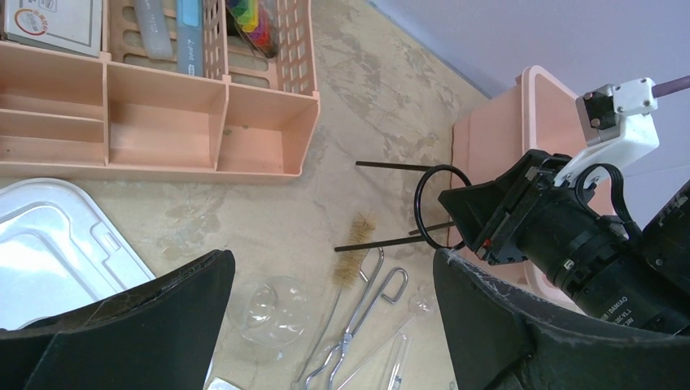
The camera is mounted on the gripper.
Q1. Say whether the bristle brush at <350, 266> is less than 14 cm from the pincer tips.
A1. no

